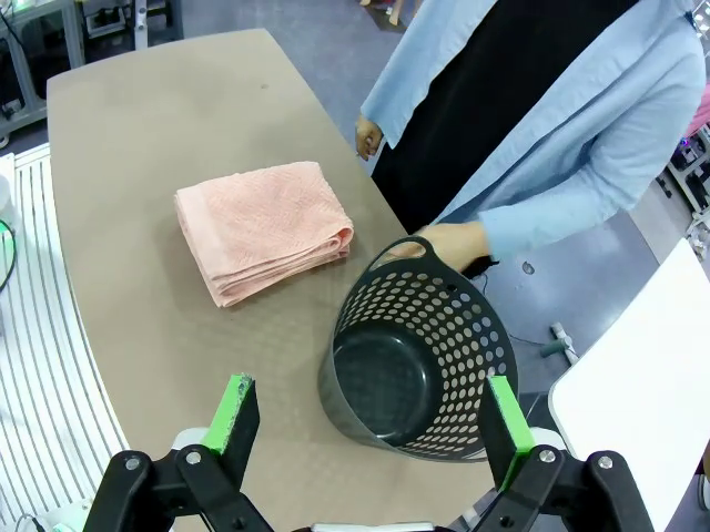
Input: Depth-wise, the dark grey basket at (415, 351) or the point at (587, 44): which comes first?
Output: The point at (587, 44).
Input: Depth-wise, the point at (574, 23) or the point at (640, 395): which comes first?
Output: The point at (574, 23).
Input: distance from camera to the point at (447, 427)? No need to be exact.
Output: ~53 cm.
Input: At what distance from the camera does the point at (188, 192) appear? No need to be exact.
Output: ~58 cm.
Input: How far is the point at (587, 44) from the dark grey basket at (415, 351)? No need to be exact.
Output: ~53 cm.
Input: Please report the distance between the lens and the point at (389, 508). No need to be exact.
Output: ~54 cm.
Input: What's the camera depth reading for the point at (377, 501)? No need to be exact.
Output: ~54 cm.
